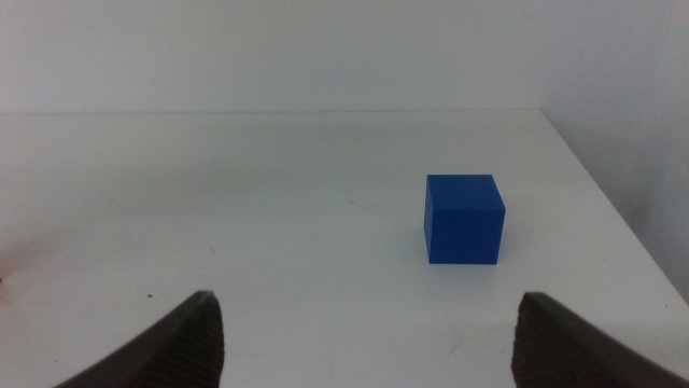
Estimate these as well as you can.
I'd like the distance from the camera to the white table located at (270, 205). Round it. About 45 centimetres.
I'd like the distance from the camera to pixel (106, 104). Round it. About 65 centimetres.
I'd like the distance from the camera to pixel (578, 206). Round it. About 44 centimetres.
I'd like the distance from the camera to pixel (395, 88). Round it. About 62 centimetres.
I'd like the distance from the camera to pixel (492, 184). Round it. About 38 centimetres.
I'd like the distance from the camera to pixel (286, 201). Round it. About 46 centimetres.
